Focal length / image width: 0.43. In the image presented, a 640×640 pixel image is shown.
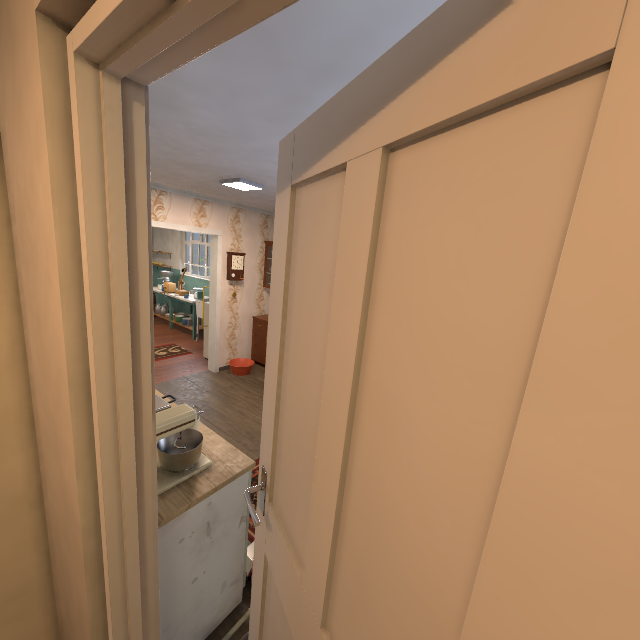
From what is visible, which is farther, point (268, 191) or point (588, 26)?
point (268, 191)

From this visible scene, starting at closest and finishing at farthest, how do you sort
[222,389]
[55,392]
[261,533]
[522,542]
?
[522,542] → [55,392] → [261,533] → [222,389]

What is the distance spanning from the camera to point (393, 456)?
1.345ft

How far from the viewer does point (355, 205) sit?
459 millimetres

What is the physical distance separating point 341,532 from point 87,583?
0.67 meters

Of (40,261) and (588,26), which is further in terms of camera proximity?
(40,261)

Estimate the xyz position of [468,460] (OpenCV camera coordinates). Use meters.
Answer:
(0.155, 0.147, 0.309)

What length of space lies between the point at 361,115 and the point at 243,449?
117.97 inches

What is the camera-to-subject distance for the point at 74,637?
2.915 ft

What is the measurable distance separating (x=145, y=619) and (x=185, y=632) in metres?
0.84

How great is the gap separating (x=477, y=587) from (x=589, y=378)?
23.4 centimetres

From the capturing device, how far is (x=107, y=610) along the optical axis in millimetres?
729

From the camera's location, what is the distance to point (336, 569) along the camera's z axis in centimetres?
55.1

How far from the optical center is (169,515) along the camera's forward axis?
45.27 inches

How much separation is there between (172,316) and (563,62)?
23.451 feet

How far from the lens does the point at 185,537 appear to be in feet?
4.05

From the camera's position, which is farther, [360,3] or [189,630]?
[189,630]

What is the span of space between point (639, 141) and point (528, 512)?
0.28 meters

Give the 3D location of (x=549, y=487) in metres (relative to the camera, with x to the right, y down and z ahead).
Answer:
(0.180, 0.131, 0.232)

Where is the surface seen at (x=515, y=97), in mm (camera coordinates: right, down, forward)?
(172, -196, 261)

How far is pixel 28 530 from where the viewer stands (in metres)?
0.94

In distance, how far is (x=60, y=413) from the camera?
0.67 m

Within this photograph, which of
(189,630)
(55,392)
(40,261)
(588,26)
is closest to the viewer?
(588,26)
